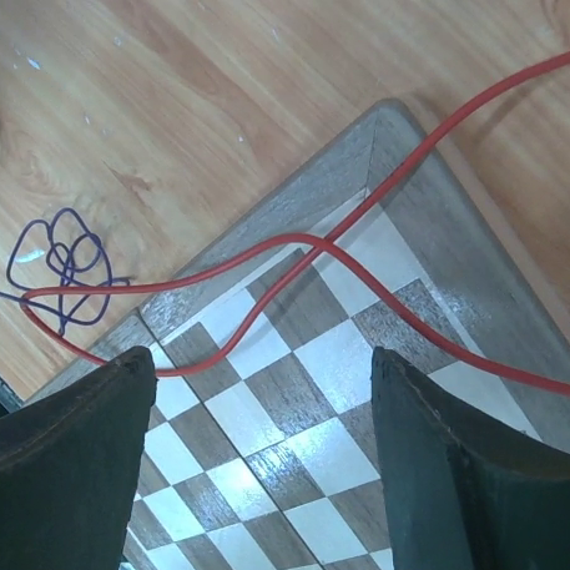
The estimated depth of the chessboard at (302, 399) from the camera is 215 millimeters.
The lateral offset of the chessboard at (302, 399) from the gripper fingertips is 16 millimeters to the right.
